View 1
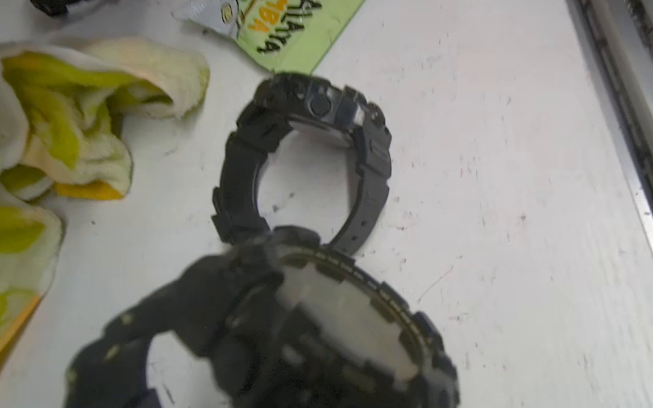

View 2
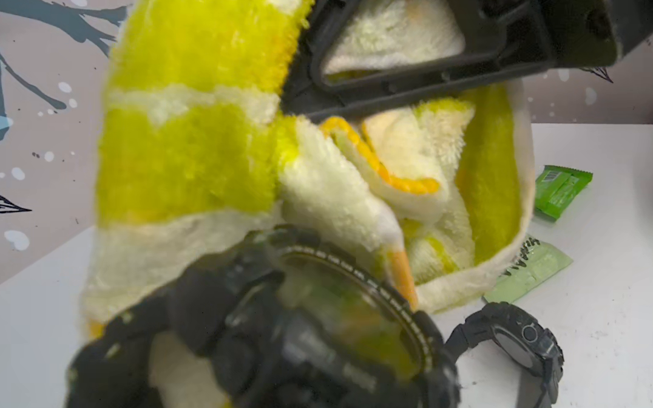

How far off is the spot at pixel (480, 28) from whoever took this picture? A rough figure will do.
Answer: 111 mm
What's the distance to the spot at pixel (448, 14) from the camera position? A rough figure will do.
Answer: 118 mm
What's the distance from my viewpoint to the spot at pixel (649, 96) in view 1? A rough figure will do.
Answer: 158 mm
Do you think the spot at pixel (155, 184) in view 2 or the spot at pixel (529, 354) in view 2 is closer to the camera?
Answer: The spot at pixel (155, 184) in view 2
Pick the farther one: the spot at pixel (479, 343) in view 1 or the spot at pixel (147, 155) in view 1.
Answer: The spot at pixel (147, 155) in view 1
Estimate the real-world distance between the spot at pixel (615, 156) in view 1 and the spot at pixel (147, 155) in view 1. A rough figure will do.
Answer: 257 mm
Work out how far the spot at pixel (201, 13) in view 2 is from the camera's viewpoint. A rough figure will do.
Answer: 100 mm
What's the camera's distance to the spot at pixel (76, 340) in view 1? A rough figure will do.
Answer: 241 mm
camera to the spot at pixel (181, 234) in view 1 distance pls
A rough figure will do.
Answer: 240 mm
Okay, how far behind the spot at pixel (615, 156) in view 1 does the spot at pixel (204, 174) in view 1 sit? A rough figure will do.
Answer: 92 mm
